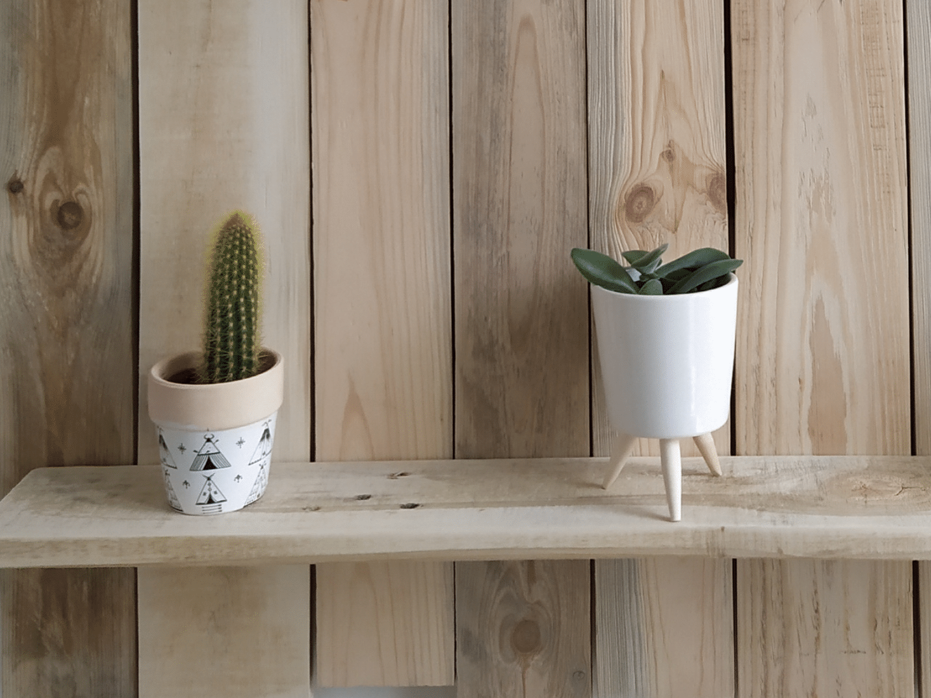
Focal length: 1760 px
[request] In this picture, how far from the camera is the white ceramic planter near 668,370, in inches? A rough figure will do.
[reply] Roughly 38 in from the viewpoint.
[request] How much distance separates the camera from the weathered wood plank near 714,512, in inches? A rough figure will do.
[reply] Somewhere near 38 in.
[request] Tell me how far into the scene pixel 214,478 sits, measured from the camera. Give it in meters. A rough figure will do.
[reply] Looks like 0.97 m.
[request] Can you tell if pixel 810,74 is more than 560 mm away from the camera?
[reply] Yes
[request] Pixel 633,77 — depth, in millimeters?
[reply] It's roughly 1039 mm from the lens.
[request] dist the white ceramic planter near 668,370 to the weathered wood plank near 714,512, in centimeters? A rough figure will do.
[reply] Roughly 8 cm.
